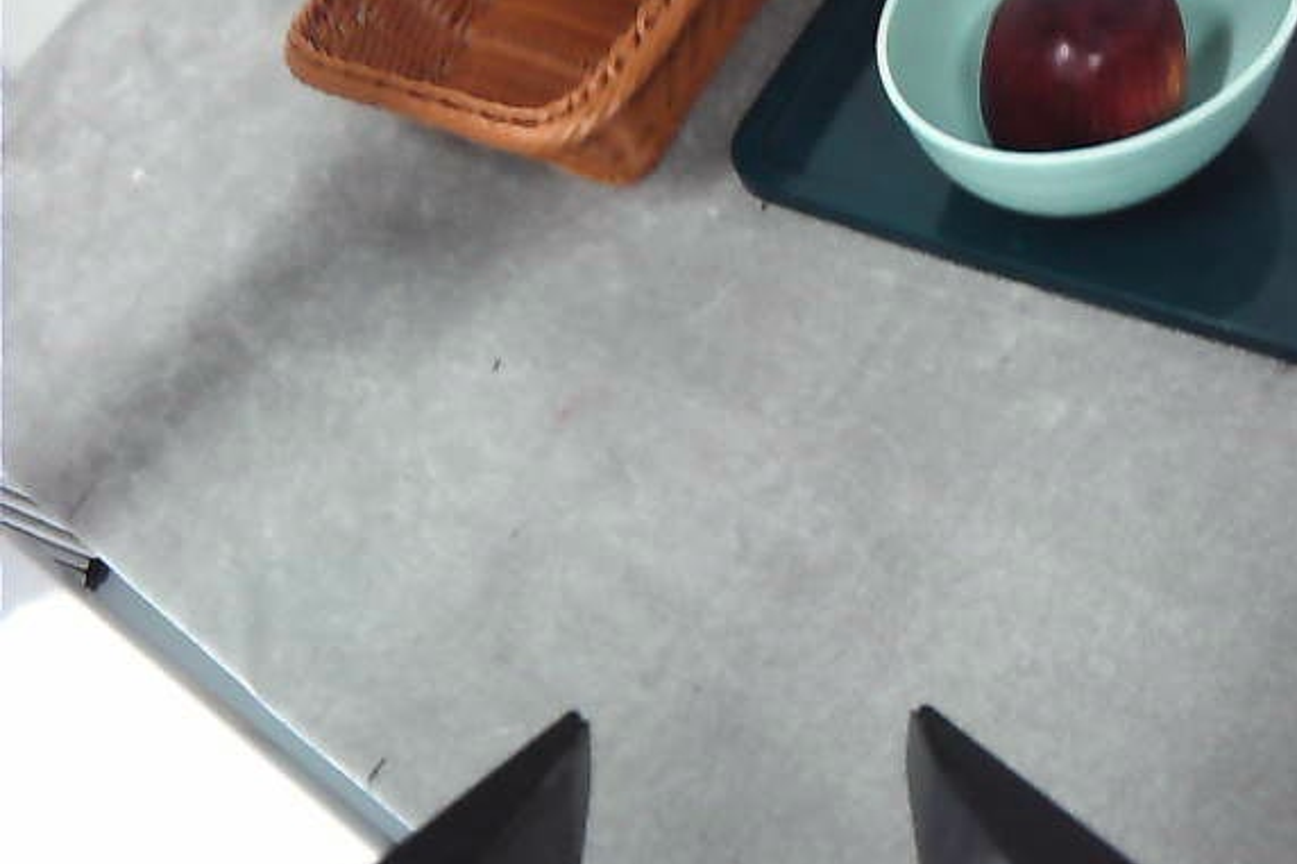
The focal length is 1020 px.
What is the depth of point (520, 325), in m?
0.410
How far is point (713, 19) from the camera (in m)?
0.400
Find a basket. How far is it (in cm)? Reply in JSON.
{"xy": [568, 60], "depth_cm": 45.2}
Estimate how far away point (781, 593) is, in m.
0.322
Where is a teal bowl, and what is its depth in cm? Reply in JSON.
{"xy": [1241, 3], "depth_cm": 30.9}
